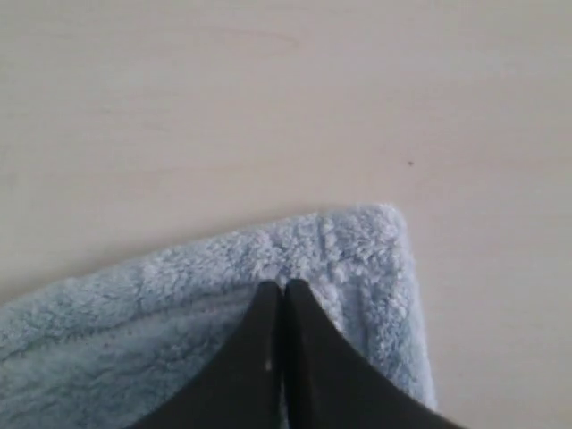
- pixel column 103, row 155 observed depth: 0.134 m
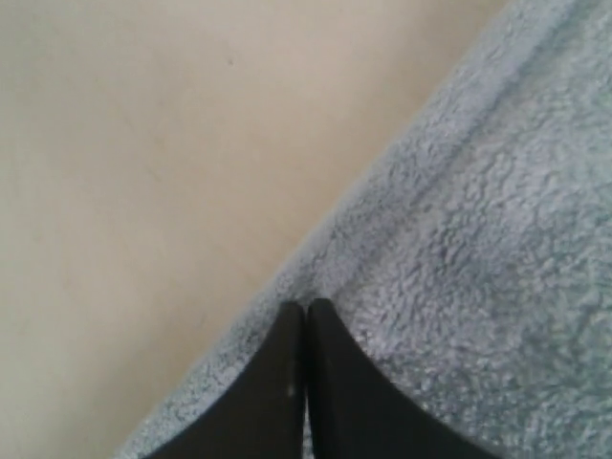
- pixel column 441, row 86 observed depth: 0.118 m
